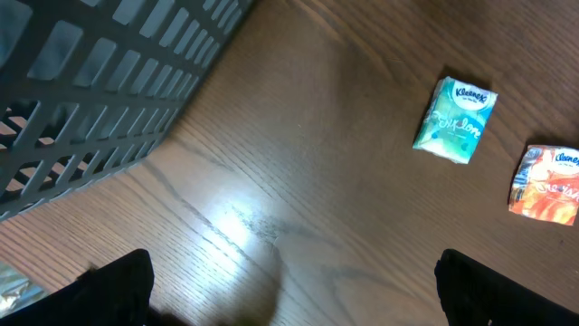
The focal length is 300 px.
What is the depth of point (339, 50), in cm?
31.2
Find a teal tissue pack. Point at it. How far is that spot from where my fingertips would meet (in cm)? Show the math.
Where the fingertips would meet: at (288, 267), depth ≈ 9.5 cm
Teal tissue pack: at (463, 102), depth ≈ 28.0 cm
Forward = object depth − fingertip depth = 28.0 − 9.5 = 18.5 cm
Right of the fingertips ≈ 16.6 cm
Down from the fingertips ≈ -9.2 cm
Total distance = √(forward² + right² + down²) = √(18.5² + 16.6² + (-9.2)²) = 26.5 cm
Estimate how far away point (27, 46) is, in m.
0.106
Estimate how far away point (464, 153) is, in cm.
28.3
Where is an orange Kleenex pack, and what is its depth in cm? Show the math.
Location: (544, 199)
Edges: (540, 219), (554, 146)
Size in pixels = √((554 − 540)² + (219 − 146)²) = 74 px
Real size ≈ 7.3 cm
Distance from the camera = focal length × real size ÷ size in pixels = 300 × 7.3 ÷ 74 = 29.6 cm
